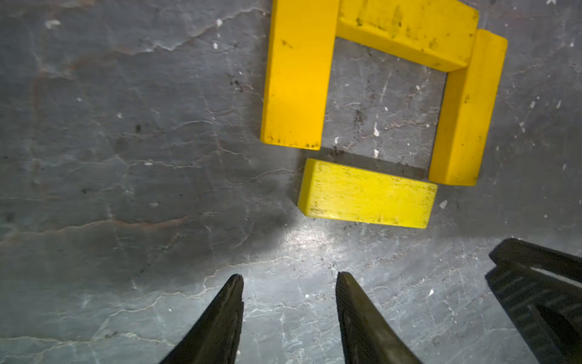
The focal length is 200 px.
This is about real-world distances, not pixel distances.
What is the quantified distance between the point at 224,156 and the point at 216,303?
0.202 ft

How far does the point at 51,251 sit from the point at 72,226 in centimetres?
1.3

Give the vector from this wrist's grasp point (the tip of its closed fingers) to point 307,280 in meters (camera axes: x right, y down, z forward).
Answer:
(0.011, 0.014, 0.037)

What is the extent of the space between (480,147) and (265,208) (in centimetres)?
14.8

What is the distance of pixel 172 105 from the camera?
95 millimetres

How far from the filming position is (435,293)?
0.559 ft

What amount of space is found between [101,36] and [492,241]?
0.299 meters

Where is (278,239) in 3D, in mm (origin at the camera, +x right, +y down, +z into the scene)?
(-7, 36, 121)

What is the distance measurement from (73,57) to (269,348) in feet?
0.577

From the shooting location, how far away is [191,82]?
0.095 metres

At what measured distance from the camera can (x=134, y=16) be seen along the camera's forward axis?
0.086 m

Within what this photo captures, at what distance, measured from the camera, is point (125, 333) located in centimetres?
10.5

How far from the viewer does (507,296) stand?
0.095 m

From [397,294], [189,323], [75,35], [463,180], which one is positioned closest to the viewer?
[75,35]

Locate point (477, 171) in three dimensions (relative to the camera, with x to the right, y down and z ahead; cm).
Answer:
(12.8, -0.2, 13.9)

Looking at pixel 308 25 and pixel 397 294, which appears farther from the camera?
pixel 397 294

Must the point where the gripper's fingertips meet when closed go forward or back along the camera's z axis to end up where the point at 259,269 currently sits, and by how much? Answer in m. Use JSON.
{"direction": "forward", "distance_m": 0.026}

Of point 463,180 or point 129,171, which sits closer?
point 129,171

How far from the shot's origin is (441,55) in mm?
116

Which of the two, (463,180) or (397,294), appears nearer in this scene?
(463,180)

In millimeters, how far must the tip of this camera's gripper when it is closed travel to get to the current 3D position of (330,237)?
47

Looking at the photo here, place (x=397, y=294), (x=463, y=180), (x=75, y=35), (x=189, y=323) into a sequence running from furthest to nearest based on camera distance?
(x=397, y=294) → (x=463, y=180) → (x=189, y=323) → (x=75, y=35)

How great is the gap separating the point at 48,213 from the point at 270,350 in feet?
0.452

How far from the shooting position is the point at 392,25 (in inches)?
4.12

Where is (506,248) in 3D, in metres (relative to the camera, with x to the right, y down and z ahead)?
(0.104, 0.034, 0.097)

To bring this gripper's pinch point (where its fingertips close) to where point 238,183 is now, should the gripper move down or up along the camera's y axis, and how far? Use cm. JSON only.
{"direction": "up", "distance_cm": 4.6}

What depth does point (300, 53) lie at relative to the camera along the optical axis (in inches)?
3.65
